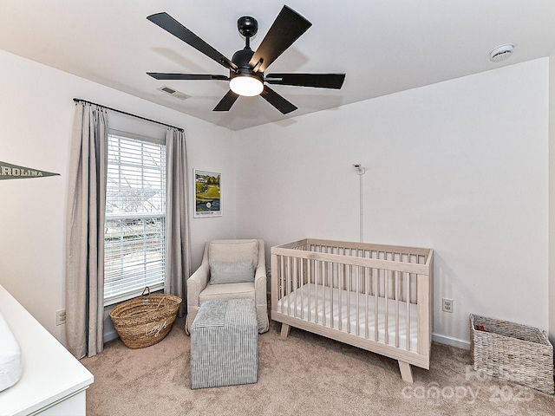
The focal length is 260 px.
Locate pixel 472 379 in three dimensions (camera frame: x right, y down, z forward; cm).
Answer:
(146, 128, 194)

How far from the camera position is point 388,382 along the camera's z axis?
191 cm

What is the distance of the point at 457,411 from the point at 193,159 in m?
3.38

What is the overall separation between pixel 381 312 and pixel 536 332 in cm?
115

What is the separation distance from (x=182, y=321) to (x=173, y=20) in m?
2.82

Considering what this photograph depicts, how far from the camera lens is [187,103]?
9.51 ft

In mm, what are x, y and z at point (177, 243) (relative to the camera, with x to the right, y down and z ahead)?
(-1132, 397, 2928)

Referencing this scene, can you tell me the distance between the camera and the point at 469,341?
2324mm

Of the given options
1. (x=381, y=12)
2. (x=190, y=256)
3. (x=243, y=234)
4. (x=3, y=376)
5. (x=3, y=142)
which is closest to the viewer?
(x=3, y=376)

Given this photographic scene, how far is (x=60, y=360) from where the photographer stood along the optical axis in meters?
0.95

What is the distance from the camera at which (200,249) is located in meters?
3.39

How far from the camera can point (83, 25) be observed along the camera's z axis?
5.46 ft

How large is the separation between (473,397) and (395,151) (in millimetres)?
2081

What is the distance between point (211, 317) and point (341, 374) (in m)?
1.10

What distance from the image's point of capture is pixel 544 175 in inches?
80.5

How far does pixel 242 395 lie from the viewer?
1.79 m

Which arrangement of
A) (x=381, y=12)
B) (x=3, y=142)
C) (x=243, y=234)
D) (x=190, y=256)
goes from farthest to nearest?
(x=243, y=234), (x=190, y=256), (x=3, y=142), (x=381, y=12)

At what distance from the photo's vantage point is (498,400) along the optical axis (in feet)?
5.66

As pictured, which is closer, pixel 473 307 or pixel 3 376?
pixel 3 376

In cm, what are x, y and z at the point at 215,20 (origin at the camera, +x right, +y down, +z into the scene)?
(-39, -117, 161)

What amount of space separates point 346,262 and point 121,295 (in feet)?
7.36

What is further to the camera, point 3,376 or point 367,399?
point 367,399

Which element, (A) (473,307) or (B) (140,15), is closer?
(B) (140,15)
